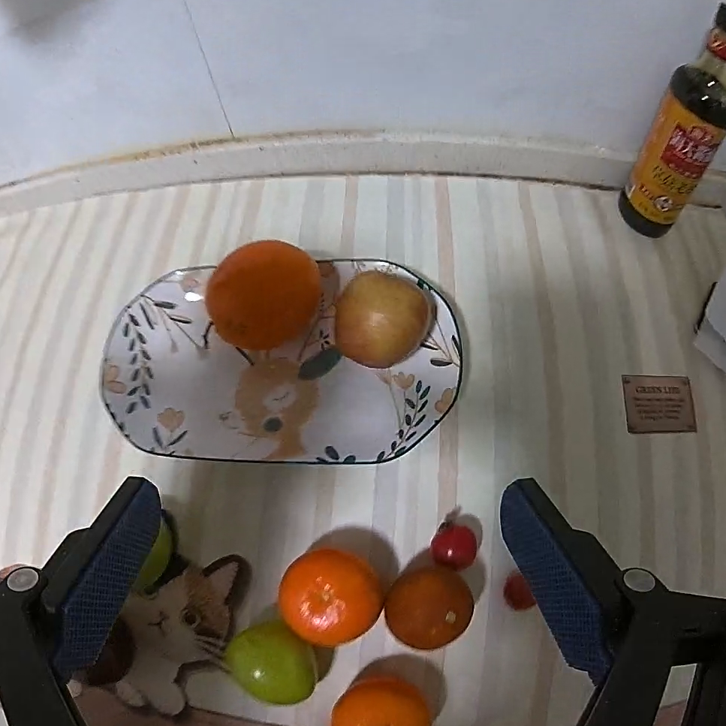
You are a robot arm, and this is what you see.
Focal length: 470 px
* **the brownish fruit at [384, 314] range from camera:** 29.6 centimeters.
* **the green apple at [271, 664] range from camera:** 23.3 centimeters.
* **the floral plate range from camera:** 35.4 centimeters.
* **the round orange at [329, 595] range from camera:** 24.6 centimeters.
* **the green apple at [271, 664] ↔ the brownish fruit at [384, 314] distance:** 23.1 centimeters.
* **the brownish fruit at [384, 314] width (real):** 6.2 centimeters.
